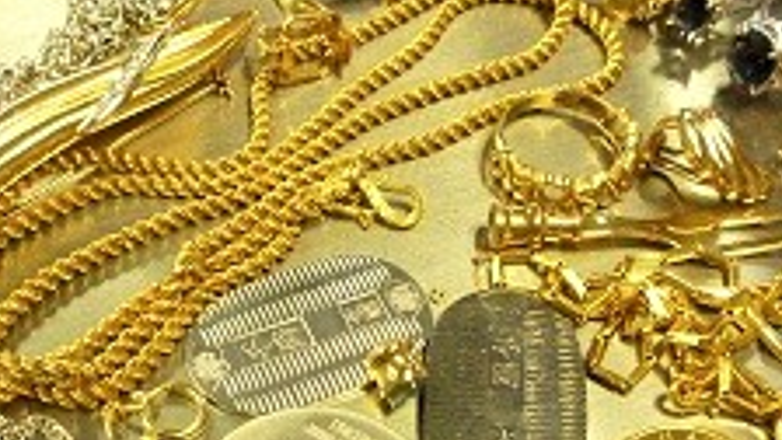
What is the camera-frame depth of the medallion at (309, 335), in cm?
14.0
